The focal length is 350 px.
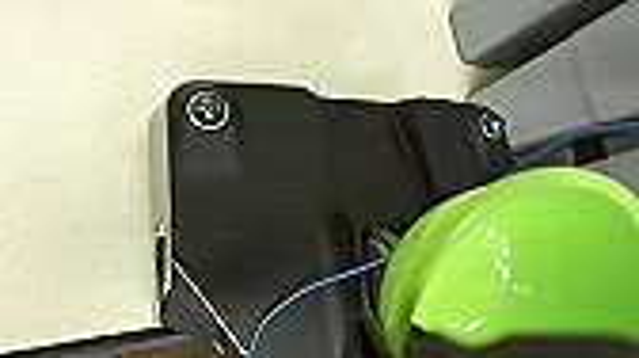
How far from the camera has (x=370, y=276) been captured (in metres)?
0.43

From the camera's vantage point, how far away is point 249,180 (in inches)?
18.49

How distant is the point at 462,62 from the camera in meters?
1.09

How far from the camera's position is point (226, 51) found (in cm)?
82.6

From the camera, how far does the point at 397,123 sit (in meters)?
0.67

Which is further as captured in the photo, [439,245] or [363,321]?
[439,245]

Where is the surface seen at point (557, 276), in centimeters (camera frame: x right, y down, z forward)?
(10.0, 4.1, 14.6)

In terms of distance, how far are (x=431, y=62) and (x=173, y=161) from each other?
87.3cm

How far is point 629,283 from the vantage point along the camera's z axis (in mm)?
134

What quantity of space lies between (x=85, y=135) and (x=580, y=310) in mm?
787

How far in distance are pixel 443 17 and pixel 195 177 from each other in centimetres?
99.3

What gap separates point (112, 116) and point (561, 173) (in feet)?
2.58

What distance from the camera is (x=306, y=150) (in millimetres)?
512

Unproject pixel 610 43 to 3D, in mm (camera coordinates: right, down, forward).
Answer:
(626, -291, 741)

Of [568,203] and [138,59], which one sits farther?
[138,59]

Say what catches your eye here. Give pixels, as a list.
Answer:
- lime green bowl (515,260)

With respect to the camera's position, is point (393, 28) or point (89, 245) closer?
point (89, 245)

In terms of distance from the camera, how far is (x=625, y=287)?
0.434 ft
